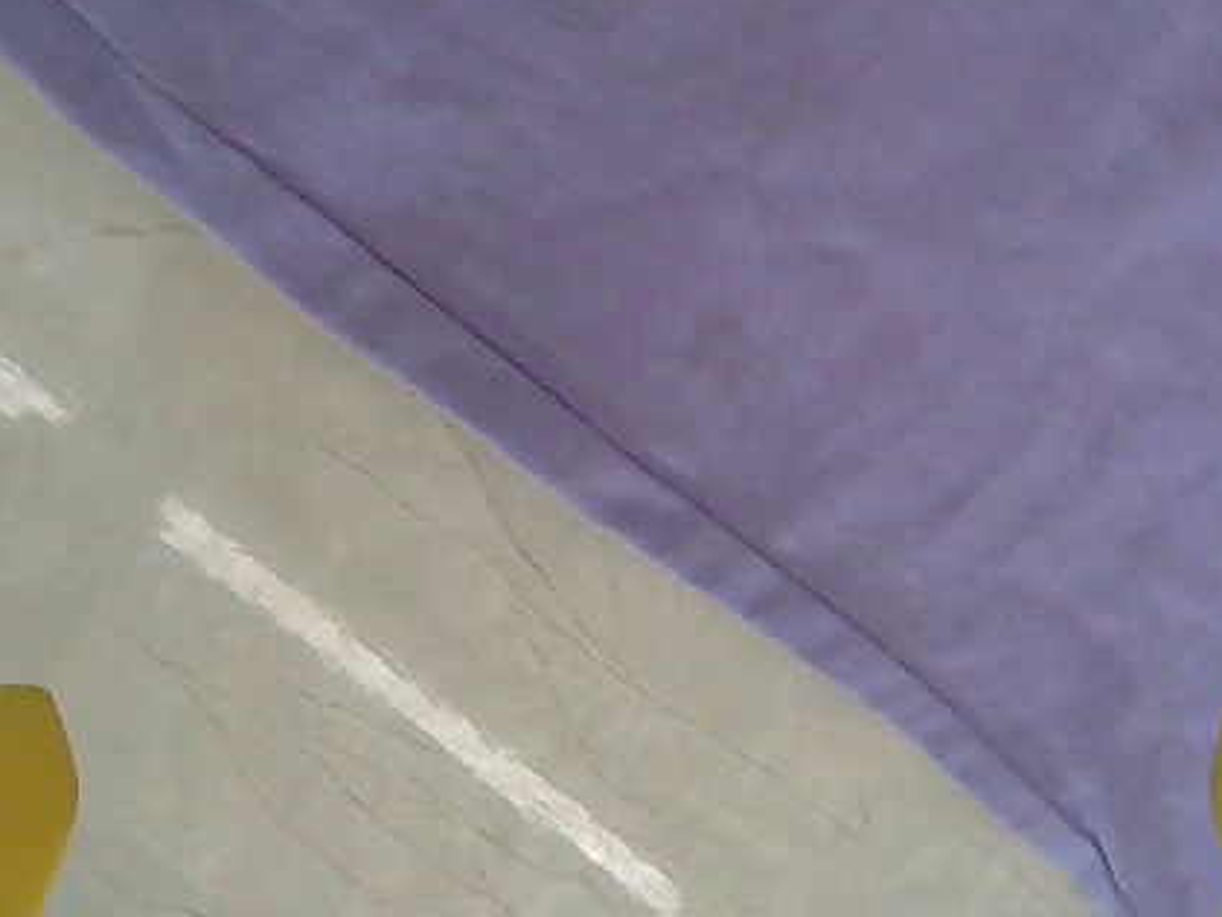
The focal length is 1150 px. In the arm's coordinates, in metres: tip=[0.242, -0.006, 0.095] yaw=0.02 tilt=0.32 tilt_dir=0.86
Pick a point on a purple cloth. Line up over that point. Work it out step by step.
Purple cloth: pixel (935, 94)
Where the gripper would land: (522, 442)
Offset right in the picture ≈ 0.061 m
Offset up in the picture ≈ 0.049 m
Picture right, in the arm's axes = (cos(yaw), sin(yaw)) = (cos(0.02), sin(0.02)) = (1.000, 0.020)
Picture up, in the arm's axes = (-sin(yaw), cos(yaw)) = (-0.020, 1.000)
Move = offset right * picture right + offset up * picture up = 0.061 * (1.000, 0.020) + 0.049 * (-0.020, 1.000) = (0.060, 0.050) m
New position = tip + move = (0.242, -0.006) + (0.060, 0.050) = (0.302, 0.044) m
Distance to move = sqrt(0.060^2 + 0.050^2) = 0.078 m
Lined up before the move (within 0.02 m)? 0.078 >= 0.02, so no
